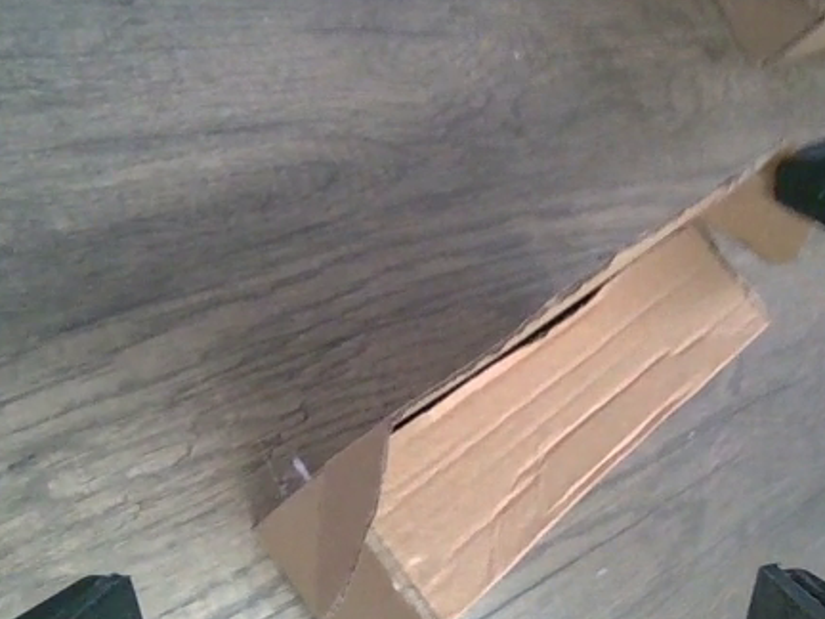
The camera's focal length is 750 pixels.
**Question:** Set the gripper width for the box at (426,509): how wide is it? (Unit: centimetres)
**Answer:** 4.9 centimetres.

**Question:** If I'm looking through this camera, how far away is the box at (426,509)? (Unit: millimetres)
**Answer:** 197 millimetres.

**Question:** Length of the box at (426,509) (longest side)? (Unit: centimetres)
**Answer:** 22.1 centimetres.

